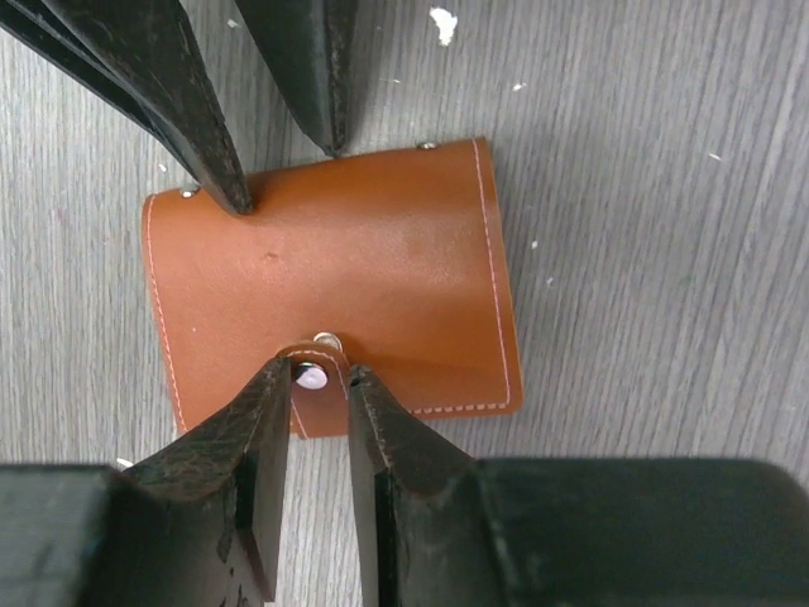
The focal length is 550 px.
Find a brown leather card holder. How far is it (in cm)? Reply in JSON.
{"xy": [362, 258], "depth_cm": 15.1}
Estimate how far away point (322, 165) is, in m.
0.16
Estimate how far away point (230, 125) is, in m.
0.17
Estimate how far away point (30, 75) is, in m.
0.18
